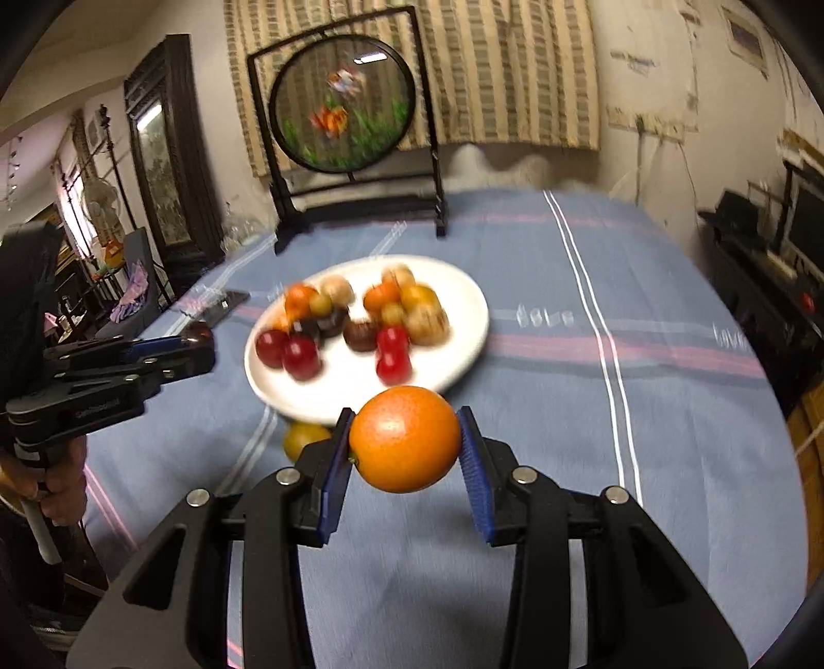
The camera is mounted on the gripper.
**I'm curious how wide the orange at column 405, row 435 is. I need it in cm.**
3.7cm

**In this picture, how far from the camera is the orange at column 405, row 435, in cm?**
9.2cm

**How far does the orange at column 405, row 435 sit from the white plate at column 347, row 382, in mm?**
207mm

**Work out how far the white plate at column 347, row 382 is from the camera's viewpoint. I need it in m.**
0.291m

